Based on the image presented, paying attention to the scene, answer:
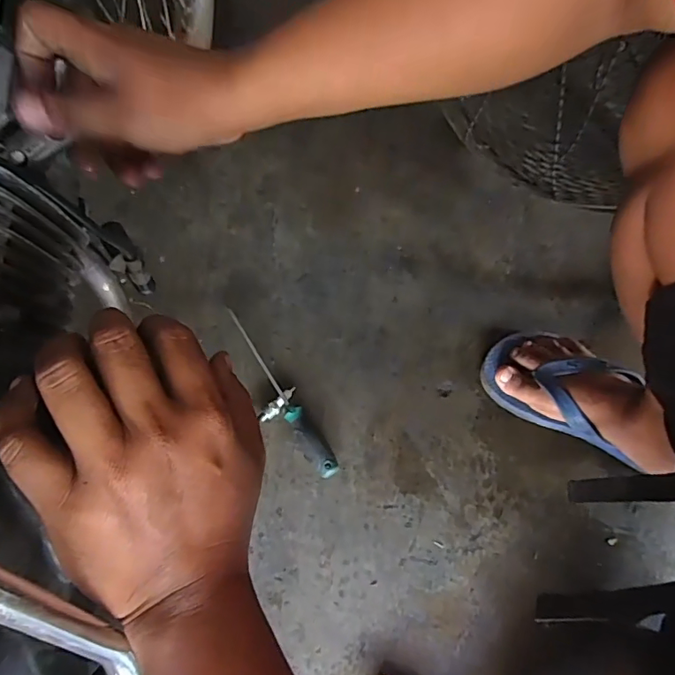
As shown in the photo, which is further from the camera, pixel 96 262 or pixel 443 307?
pixel 443 307

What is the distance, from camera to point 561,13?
0.303m

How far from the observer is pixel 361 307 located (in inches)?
25.58

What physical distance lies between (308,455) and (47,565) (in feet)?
1.190

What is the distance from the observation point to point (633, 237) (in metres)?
0.341

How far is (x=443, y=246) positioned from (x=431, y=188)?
89 mm

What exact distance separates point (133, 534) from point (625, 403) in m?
0.518

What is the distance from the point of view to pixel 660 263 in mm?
320

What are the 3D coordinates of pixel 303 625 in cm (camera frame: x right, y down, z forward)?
(-3.6, 30.6, 50.0)

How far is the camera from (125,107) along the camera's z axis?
0.307 meters

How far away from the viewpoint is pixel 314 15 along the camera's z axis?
0.991 ft

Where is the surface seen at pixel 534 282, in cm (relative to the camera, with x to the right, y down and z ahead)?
(25.4, -6.6, 68.1)

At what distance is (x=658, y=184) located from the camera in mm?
311

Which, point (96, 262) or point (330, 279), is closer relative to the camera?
point (96, 262)

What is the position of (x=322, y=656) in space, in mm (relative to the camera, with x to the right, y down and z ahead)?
(-16, 335, 490)

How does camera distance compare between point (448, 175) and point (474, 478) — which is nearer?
point (474, 478)

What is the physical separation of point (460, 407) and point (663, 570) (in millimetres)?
282

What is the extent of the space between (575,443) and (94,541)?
1.824ft

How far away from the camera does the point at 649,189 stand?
318 mm

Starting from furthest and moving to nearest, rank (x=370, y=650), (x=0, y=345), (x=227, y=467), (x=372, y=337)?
(x=372, y=337)
(x=370, y=650)
(x=0, y=345)
(x=227, y=467)

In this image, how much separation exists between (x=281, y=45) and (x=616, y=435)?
495 mm

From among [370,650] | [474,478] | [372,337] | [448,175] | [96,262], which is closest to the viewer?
[96,262]

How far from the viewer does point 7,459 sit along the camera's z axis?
179 mm
